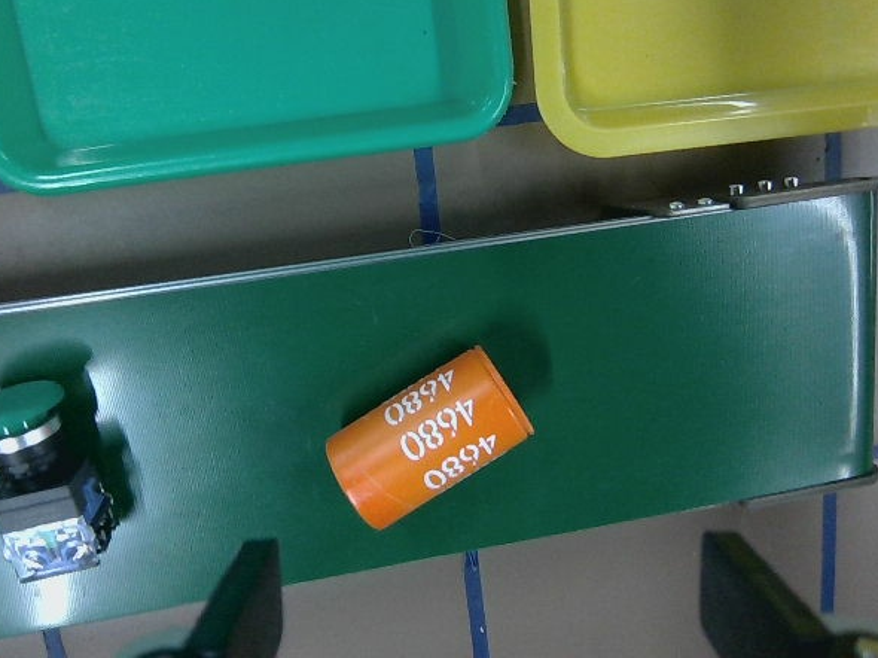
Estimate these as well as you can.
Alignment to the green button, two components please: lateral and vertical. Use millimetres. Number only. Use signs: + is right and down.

-179, -2

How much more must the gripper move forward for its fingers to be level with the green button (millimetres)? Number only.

116

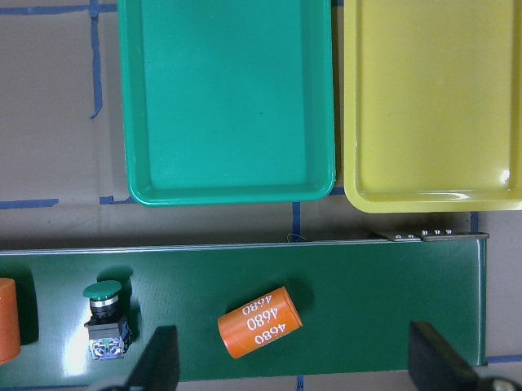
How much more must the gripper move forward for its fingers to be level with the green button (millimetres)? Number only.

237

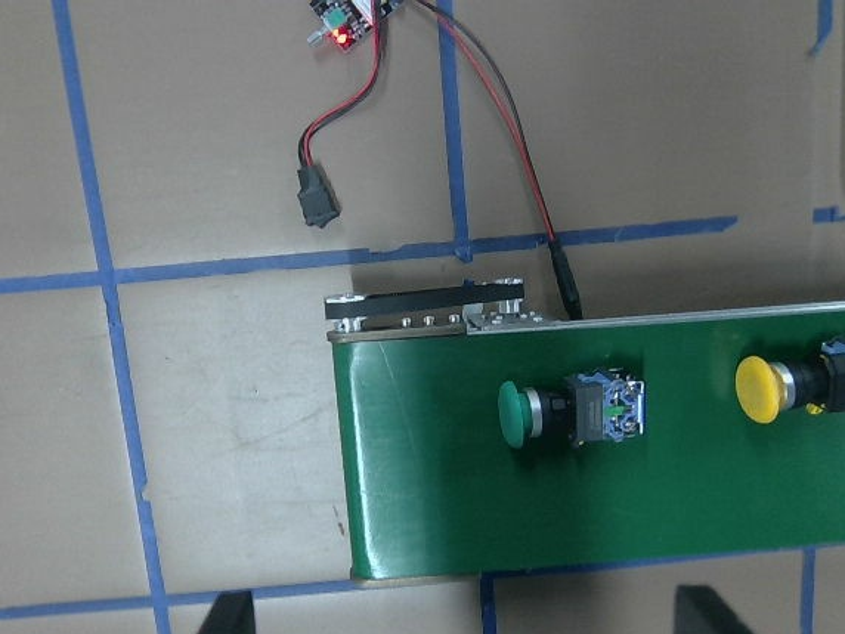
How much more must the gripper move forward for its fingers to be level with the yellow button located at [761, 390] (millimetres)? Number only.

229

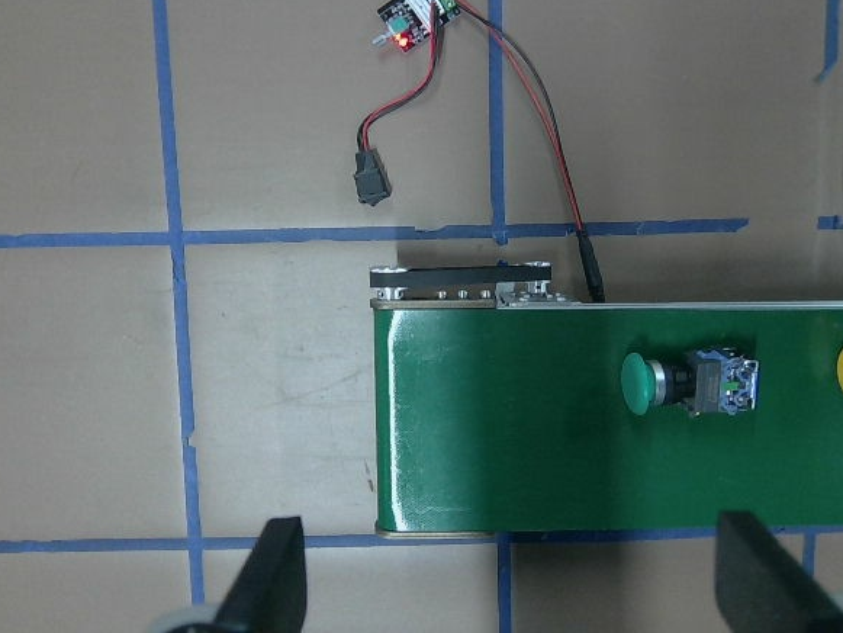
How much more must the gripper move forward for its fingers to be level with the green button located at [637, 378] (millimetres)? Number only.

266

